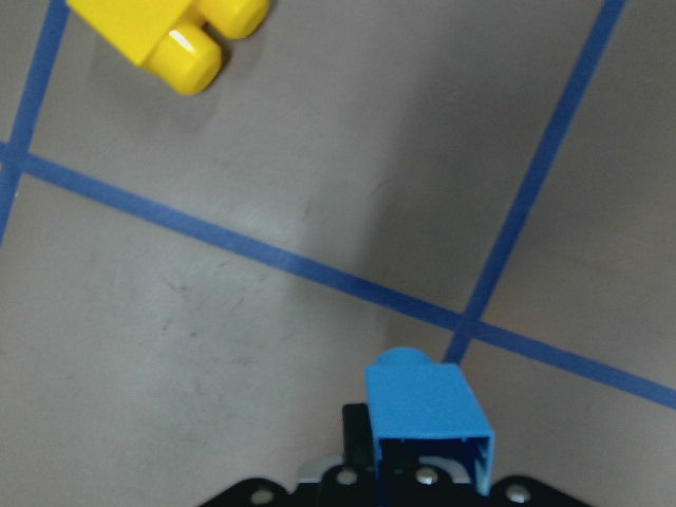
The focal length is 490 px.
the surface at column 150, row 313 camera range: 25.1 cm
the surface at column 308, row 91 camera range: 23.6 cm
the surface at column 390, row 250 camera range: 24.9 cm
